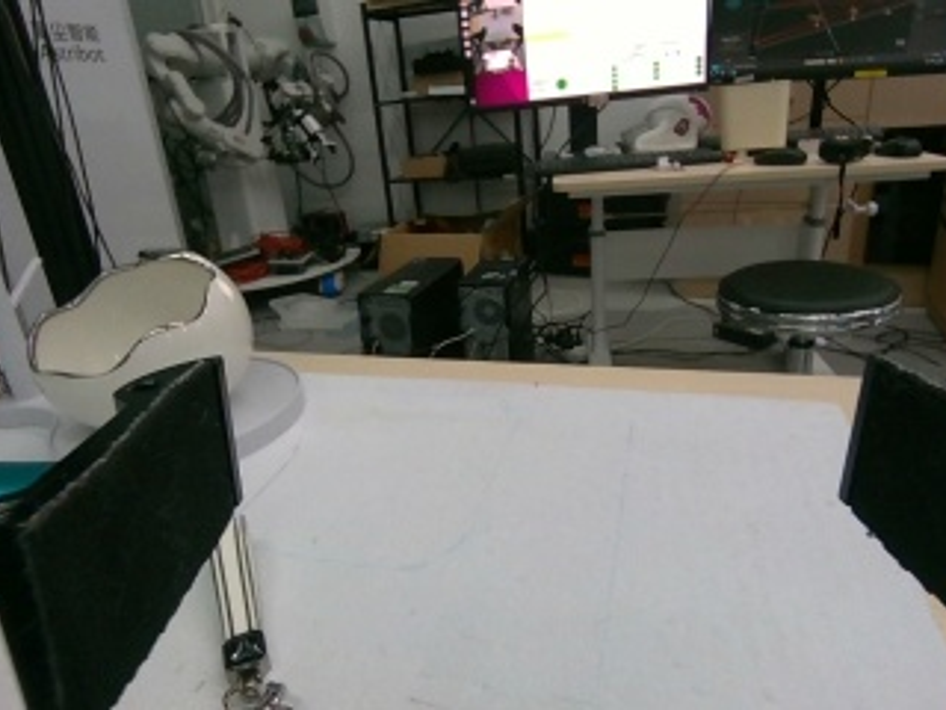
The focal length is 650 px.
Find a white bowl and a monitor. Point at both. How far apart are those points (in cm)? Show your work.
White bowl: at (175, 300), depth ≈ 44.8 cm
Monitor: at (554, 51), depth ≈ 159.8 cm
Offset in the image plane ≈ 82.7 cm
Depth offset = 159.8 − 44.8 = 115.0 cm
Distance = √(offset in the image plane² + depth offset²) = √(82.7² + 115.0²) = 141.6 cm
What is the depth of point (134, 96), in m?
2.208
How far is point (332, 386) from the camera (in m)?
0.493
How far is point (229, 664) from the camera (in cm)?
24.6
